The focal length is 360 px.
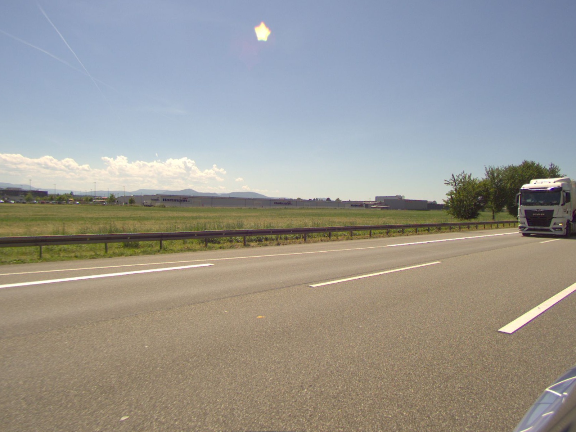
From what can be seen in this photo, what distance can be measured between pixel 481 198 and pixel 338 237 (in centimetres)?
3790

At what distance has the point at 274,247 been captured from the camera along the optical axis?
47.6 ft

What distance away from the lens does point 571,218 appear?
23.7 metres

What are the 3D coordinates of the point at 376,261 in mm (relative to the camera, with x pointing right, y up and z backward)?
(2576, -1290, -10577)

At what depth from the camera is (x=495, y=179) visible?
183 ft

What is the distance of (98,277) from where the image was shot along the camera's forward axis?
7729mm

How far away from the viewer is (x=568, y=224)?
76.5 ft

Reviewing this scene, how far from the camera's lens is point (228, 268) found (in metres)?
9.12

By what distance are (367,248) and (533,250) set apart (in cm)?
634

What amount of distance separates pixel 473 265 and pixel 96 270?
1001 cm

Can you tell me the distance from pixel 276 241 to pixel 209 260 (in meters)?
6.16

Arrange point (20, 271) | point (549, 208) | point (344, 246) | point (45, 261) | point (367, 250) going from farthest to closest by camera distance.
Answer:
point (549, 208), point (344, 246), point (367, 250), point (45, 261), point (20, 271)

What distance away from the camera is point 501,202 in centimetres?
5537

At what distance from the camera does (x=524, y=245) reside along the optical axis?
16.6 m

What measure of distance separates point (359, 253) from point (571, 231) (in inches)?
752

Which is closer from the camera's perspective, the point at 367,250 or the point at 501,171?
the point at 367,250

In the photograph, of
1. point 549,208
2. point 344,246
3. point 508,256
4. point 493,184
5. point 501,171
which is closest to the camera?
point 508,256

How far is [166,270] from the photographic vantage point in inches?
340

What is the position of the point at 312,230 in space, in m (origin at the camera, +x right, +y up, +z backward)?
(1.27, -0.76, -18.91)

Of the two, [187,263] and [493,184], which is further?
[493,184]

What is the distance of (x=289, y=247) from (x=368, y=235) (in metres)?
8.30

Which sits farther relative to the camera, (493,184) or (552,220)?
(493,184)

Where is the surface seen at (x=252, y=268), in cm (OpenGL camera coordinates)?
(-92, -130, -911)
